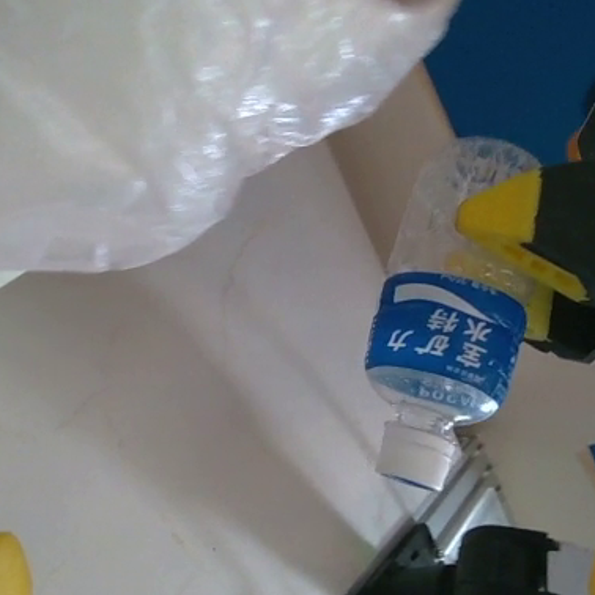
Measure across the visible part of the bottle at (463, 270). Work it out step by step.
Real size ≈ 16.4 cm
Endpoints: (407, 481), (498, 141)
Size in pixels = √((498 − 407)² + (481 − 141)²) = 352 px
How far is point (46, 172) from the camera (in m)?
0.12
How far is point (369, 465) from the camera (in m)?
0.60
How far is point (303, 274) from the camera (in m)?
0.62
